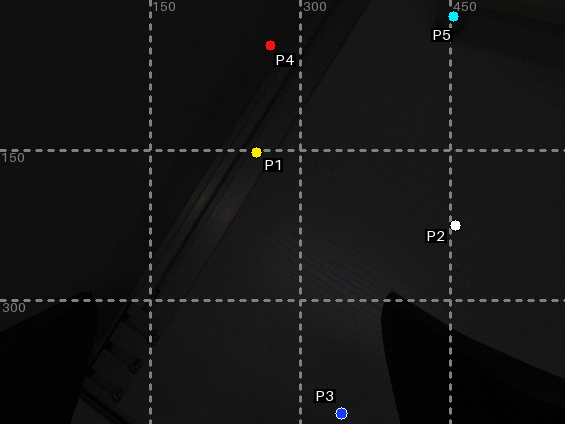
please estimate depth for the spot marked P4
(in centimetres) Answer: 46.3cm
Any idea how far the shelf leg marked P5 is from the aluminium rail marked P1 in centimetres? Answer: 20.0cm
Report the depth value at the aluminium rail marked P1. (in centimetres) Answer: 44.4cm
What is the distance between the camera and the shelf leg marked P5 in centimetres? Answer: 42.6cm
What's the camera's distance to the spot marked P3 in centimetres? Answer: 37.6cm
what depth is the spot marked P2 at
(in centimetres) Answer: 40.2cm
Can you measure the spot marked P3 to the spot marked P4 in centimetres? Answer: 32.8cm
